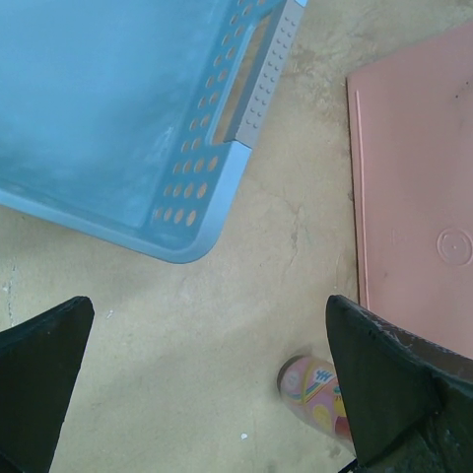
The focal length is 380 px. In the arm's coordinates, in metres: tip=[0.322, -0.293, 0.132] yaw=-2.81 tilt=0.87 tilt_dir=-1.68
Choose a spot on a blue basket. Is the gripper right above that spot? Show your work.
Blue basket: pixel (71, 112)
Where the gripper would land: (135, 267)
Offset right in the image ~ -0.037 m
Offset up in the image ~ 0.094 m
Image right, in the arm's axes = (cos(yaw), sin(yaw)) = (cos(-2.81), sin(-2.81)) = (-0.946, -0.326)
Image up, in the arm's axes = (-sin(yaw), cos(yaw)) = (0.326, -0.946)
Move = offset right * image right + offset up * image up = -0.037 * (-0.946, -0.326) + 0.094 * (0.326, -0.946) = (0.066, -0.077) m
Target = tip + move = (0.322, -0.293) + (0.066, -0.077) = (0.388, -0.370) m
Distance to move = sqrt(0.066**2 + (-0.077)**2) = 0.101 m
Lined up (within 0.02 m)? 0.101 >= 0.02, so no
